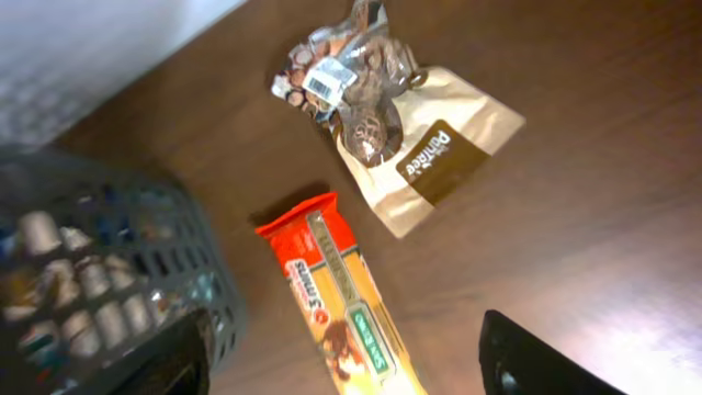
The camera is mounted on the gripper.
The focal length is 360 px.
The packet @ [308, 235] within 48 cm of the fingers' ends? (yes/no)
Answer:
yes
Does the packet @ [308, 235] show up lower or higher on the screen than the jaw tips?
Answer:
higher
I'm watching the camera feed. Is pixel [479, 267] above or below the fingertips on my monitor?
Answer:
above
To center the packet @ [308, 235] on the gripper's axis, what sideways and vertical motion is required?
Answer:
4.2 cm left; 11.9 cm down
